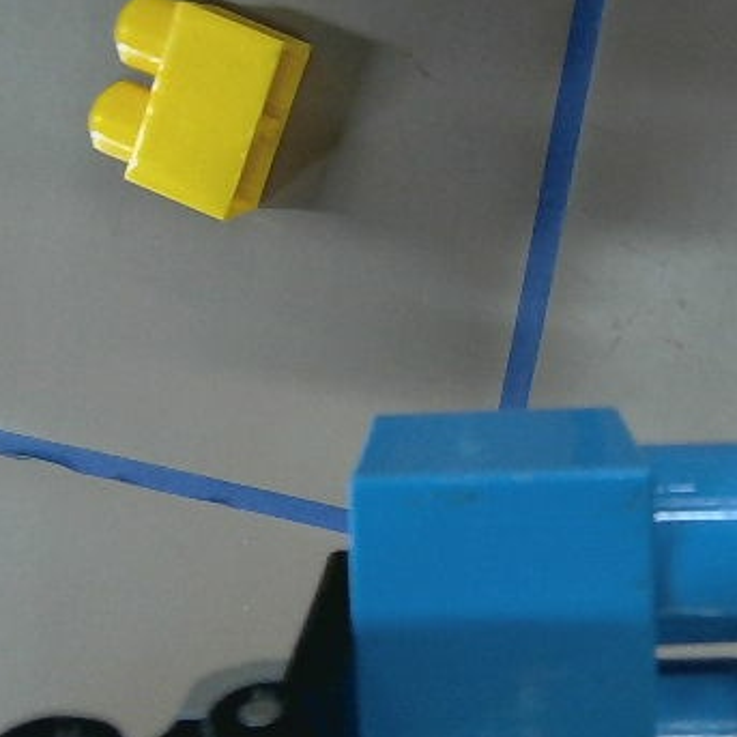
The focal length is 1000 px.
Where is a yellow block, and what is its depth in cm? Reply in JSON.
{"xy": [194, 138], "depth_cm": 32.4}
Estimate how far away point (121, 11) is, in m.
0.352
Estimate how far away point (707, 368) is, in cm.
35.4
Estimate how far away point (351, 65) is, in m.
0.347
